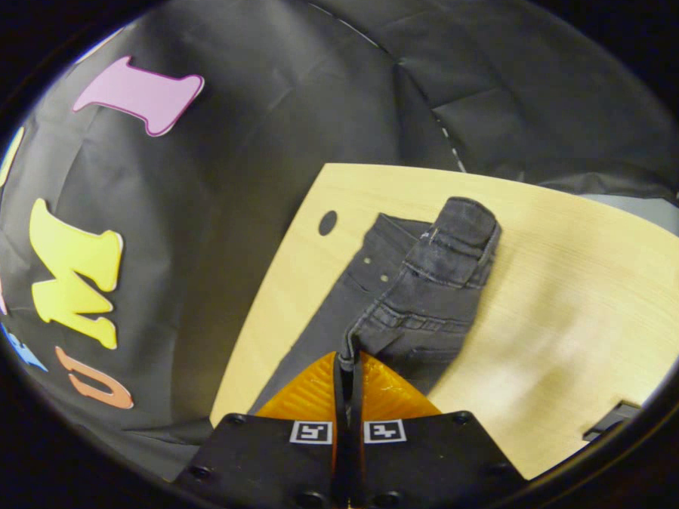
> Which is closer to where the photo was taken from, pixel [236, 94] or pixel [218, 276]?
pixel [236, 94]
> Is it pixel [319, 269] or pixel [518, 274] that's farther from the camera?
pixel [319, 269]
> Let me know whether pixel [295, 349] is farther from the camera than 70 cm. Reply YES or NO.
NO
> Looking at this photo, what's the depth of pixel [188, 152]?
approximately 37.4 cm
